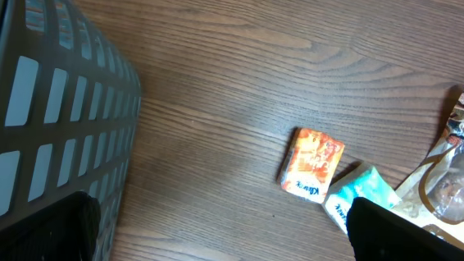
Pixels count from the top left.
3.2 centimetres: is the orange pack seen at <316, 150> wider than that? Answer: yes
